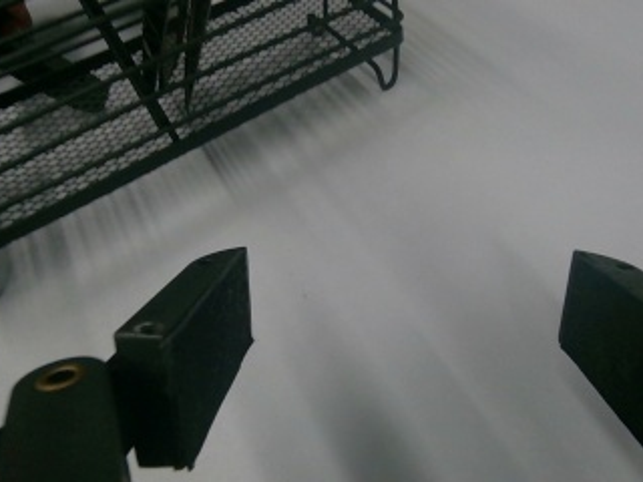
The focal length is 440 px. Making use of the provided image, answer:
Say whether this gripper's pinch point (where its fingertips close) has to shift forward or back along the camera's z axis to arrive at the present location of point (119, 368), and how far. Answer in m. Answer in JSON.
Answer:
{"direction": "back", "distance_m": 0.045}

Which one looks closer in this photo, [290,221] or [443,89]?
[290,221]

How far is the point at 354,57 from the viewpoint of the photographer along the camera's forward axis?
178mm

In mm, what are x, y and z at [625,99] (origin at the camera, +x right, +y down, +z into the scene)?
(135, -63, 180)

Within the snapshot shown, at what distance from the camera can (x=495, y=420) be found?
126mm

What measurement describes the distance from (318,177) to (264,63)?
0.084 meters

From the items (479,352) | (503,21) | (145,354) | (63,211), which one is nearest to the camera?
(145,354)

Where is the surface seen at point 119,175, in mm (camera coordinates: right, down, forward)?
(-71, -23, 162)

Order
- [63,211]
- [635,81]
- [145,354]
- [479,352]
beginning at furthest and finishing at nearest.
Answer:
[635,81], [63,211], [479,352], [145,354]

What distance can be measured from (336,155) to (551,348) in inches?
4.53

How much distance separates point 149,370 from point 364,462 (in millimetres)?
86

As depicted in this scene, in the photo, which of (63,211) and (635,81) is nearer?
(63,211)

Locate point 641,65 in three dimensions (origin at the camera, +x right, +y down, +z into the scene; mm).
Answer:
(149, -82, 189)

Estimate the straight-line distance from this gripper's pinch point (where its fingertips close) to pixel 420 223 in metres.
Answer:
0.060

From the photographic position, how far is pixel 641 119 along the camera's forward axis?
0.173 meters

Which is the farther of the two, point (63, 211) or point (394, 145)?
point (394, 145)

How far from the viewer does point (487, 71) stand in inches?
8.06

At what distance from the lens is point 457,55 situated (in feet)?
0.702

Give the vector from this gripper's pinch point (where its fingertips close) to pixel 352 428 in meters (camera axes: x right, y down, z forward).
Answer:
(-0.010, 0.051, 0.022)

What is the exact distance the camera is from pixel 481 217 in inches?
6.42

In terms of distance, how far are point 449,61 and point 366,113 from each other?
53mm

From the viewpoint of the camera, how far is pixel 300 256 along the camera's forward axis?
169 mm

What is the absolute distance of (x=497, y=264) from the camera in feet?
0.499

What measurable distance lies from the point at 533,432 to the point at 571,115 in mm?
135

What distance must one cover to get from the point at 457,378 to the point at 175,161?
155 mm

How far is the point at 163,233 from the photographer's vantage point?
0.188 metres

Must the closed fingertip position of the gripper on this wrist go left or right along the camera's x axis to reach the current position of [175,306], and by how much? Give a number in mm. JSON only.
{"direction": "left", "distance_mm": 43}
